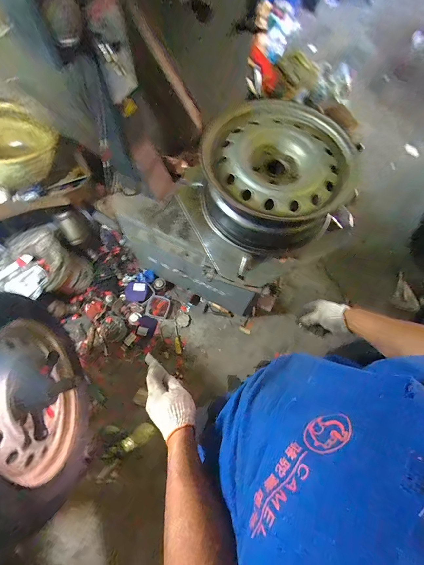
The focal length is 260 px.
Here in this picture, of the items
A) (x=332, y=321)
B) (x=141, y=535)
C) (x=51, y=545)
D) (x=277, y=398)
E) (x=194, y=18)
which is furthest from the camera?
(x=141, y=535)

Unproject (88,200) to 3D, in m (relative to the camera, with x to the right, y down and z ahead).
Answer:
(-0.605, -0.404, 1.282)

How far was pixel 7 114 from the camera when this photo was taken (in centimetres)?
107.4

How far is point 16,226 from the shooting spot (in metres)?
1.413

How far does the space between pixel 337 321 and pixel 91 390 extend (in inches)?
48.70

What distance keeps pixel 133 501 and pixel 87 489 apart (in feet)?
0.712

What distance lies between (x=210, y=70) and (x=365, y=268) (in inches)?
54.75

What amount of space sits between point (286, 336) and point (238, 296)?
38.7 centimetres

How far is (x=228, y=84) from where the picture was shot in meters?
1.152

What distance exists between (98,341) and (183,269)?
2.019ft

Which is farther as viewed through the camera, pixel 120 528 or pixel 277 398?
pixel 120 528

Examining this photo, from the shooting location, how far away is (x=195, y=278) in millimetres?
1258

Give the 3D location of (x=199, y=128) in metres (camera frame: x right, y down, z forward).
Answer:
(-0.054, -0.680, 1.156)

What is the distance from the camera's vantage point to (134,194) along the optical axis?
111.4cm

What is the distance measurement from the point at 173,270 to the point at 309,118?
83.1cm

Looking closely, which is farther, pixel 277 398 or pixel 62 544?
pixel 62 544

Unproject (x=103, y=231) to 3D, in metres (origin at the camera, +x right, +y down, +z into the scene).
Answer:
(-0.646, -0.302, 1.559)

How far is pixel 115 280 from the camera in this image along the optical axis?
4.844ft

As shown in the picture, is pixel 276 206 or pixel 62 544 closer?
pixel 276 206

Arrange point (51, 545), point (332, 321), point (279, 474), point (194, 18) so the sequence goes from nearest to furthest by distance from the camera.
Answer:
point (279, 474) → point (332, 321) → point (194, 18) → point (51, 545)

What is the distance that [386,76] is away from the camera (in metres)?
1.716

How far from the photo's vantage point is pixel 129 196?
3.720ft

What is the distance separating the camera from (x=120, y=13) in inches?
26.18
